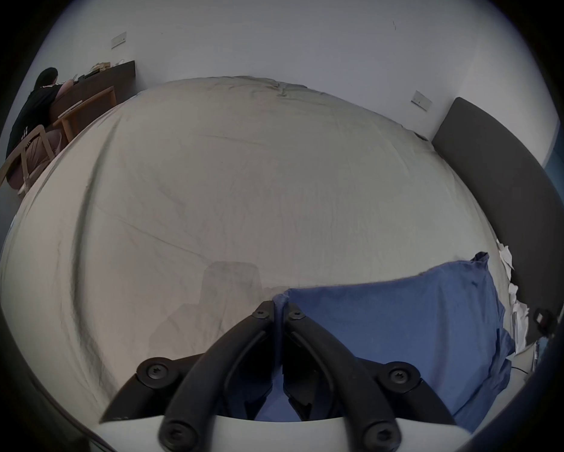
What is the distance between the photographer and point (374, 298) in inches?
6.08

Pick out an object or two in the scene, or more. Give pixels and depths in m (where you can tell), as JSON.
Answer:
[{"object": "bed", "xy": [227, 181], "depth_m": 0.210}, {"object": "dark desk", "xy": [95, 82]}, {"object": "grey headboard", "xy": [508, 189]}, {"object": "shirt", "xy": [397, 323], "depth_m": 0.142}, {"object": "person", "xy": [35, 105]}]

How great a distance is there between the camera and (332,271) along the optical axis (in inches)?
6.50

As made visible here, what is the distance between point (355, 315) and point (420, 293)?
4.48 inches

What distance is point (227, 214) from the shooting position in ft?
0.59

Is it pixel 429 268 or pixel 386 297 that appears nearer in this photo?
pixel 386 297

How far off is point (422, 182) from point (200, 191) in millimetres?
516

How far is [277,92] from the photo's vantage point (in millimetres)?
573

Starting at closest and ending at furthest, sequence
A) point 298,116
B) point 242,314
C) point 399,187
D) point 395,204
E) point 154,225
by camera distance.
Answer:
point 242,314 → point 154,225 → point 395,204 → point 399,187 → point 298,116

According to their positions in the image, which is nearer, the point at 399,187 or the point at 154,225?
the point at 154,225

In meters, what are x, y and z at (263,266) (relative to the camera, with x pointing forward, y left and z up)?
(0.156, 0.018, -0.037)

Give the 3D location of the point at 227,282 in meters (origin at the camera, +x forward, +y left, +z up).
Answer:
(0.141, 0.048, -0.049)

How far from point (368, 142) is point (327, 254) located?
0.40 meters

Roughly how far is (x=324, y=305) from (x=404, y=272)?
12.5cm

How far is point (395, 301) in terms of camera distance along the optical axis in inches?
6.14

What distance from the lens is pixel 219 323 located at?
11.9cm

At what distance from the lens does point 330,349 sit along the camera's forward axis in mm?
57

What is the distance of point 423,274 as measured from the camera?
0.18 meters
